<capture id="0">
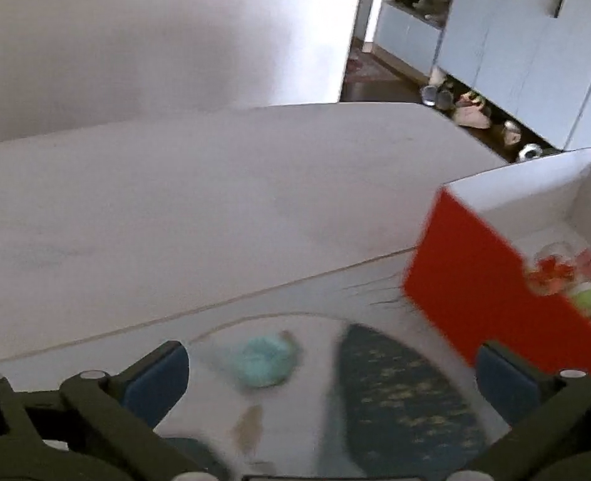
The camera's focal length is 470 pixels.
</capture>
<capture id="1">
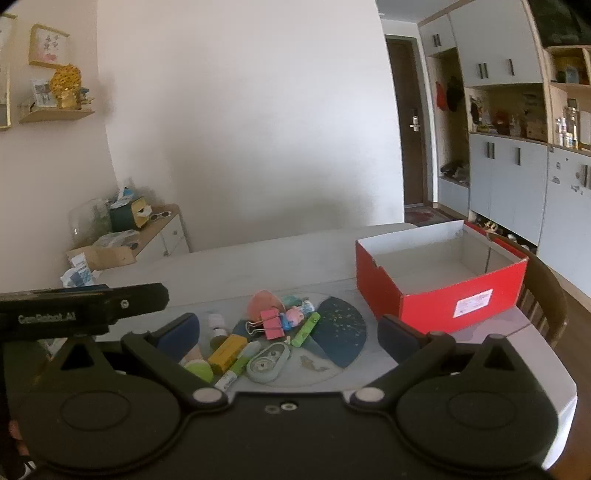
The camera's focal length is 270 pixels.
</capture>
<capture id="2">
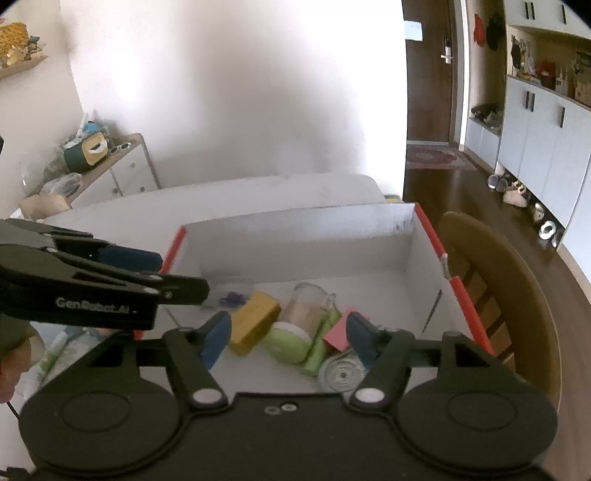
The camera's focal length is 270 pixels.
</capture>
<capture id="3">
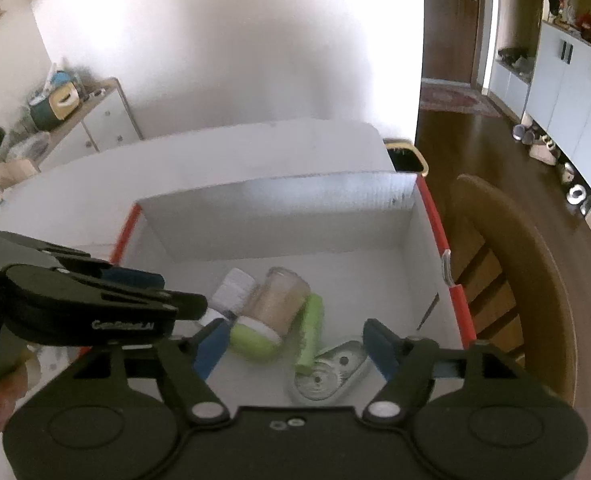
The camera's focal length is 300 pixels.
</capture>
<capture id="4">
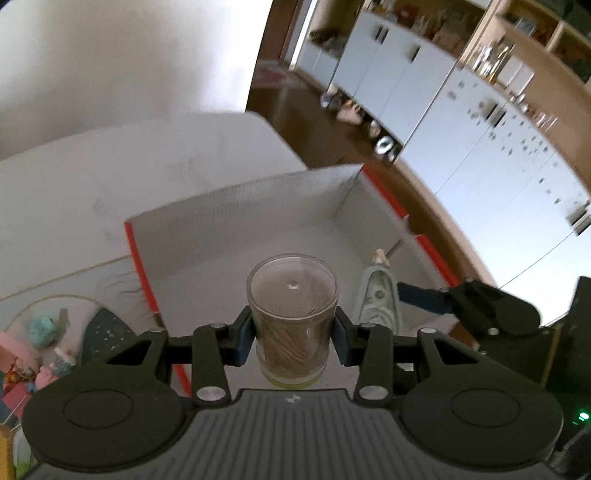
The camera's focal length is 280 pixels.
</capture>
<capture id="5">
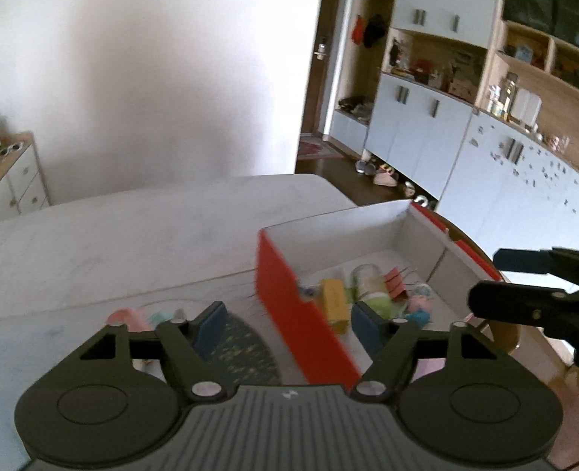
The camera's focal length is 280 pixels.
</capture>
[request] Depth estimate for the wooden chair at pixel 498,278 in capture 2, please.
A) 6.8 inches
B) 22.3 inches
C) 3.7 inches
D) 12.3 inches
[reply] D)
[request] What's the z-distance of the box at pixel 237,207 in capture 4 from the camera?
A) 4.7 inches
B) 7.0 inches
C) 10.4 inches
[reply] C)
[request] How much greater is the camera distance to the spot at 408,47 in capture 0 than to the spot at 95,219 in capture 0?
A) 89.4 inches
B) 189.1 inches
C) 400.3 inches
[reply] A)
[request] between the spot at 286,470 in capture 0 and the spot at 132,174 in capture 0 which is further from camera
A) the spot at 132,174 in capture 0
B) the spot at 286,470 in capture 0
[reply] A)
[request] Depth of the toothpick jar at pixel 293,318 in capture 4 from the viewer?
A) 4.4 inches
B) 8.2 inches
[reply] A)
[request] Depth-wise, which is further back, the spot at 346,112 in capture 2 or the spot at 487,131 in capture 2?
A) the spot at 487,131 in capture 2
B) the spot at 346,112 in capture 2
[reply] A)
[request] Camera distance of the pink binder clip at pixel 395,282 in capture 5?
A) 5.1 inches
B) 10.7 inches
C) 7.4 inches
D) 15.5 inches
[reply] D)
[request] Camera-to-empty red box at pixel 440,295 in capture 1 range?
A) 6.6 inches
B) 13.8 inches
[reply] B)
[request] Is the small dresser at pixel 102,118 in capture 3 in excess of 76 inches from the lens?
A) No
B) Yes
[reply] A)
